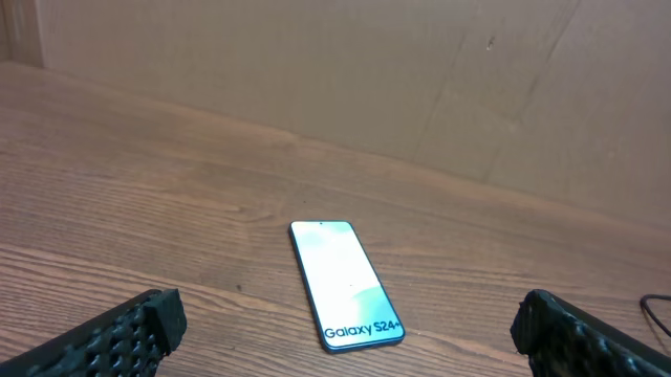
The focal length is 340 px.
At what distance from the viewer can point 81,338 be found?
0.065 meters

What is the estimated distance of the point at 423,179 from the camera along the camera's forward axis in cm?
58.2

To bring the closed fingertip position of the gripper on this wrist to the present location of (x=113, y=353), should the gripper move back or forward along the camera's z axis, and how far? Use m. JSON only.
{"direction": "back", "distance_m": 0.028}

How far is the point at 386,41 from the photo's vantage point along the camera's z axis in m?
0.538

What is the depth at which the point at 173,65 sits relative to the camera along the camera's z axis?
1.861ft

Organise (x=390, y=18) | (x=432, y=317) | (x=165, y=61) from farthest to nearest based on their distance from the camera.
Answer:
(x=165, y=61), (x=390, y=18), (x=432, y=317)

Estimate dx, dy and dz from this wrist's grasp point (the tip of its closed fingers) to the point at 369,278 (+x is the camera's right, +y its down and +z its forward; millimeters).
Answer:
(34, 54, 240)

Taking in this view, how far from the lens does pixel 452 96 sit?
57.5 cm

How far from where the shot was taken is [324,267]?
1.094ft

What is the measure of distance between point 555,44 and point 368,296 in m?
0.503

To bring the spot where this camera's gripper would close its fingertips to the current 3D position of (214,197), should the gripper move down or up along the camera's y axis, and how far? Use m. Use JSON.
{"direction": "up", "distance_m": 0.024}

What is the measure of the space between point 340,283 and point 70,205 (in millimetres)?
274

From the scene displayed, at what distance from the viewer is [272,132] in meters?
0.590

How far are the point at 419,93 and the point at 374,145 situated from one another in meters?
0.117

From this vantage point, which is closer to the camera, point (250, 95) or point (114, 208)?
point (114, 208)

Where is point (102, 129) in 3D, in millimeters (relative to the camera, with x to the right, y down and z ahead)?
(-319, -82, 460)

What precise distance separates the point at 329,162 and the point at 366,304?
0.283 m

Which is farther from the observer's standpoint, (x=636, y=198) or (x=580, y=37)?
(x=636, y=198)

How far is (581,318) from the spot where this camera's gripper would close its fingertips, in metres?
0.059

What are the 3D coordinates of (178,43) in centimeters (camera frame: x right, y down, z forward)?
(-25.7, -23.8, 55.1)

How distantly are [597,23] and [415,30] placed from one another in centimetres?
27.5

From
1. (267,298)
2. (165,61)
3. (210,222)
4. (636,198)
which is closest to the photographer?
(267,298)

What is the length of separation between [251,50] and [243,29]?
32mm

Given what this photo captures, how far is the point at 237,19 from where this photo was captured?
531 mm

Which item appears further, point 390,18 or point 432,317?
point 390,18

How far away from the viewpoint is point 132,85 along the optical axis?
1.920ft

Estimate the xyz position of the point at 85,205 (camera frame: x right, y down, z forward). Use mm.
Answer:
(-249, 17, 335)
